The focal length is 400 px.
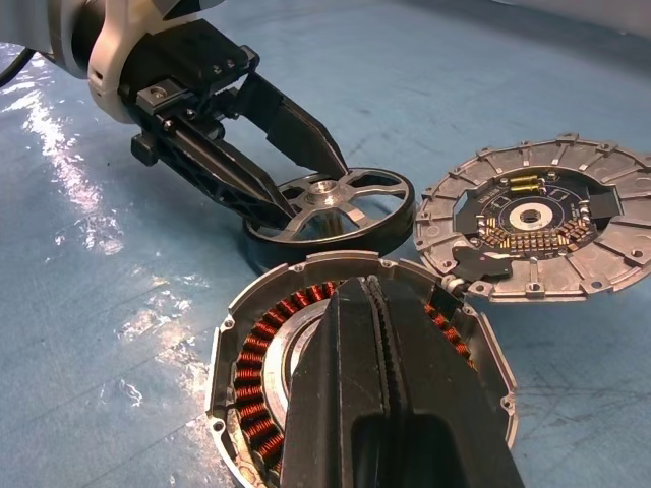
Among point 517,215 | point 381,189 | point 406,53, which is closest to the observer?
point 517,215

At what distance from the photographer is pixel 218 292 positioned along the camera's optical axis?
7.56 inches

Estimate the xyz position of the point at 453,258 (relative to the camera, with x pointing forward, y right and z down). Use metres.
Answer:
(0.159, 0.054, 0.006)

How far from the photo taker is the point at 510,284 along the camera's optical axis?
0.459 feet

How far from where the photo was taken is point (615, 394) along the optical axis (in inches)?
6.06

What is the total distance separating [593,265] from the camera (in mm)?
133

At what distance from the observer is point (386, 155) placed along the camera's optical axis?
0.916 ft

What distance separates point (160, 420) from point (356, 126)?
0.790 ft

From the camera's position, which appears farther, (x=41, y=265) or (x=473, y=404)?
(x=41, y=265)

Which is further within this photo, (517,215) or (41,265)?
(41,265)

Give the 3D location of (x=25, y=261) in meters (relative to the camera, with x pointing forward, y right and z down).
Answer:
(0.212, -0.156, 0.010)

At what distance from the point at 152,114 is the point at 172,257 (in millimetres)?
73

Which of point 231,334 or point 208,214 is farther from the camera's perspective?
point 208,214

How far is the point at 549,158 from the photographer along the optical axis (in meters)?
0.17

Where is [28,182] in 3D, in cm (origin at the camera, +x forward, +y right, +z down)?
(26.5, -19.3, -4.1)

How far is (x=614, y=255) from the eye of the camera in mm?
133

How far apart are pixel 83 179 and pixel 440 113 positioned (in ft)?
0.88

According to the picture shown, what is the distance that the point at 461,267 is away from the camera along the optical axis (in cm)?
15.1

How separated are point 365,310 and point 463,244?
96 millimetres

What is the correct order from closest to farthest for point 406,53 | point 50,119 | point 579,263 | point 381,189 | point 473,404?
1. point 473,404
2. point 579,263
3. point 381,189
4. point 50,119
5. point 406,53

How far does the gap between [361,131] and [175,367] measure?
21.4 centimetres

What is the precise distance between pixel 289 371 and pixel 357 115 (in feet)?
0.80

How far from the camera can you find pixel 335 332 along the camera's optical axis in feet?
0.25
